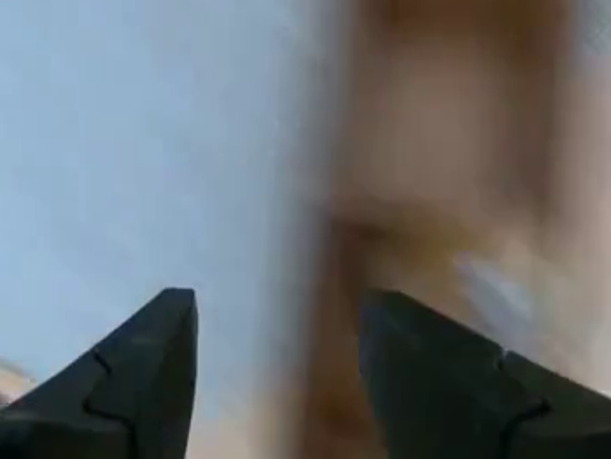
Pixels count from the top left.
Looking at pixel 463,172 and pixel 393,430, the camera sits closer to pixel 393,430.
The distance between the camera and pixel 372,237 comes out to 22 centimetres.
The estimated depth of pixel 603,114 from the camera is 21 centimetres.
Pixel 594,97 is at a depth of 21 centimetres.
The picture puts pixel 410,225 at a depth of 22 centimetres.
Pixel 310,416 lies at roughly 22 centimetres from the camera.
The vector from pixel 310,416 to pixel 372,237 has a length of 7 centimetres.
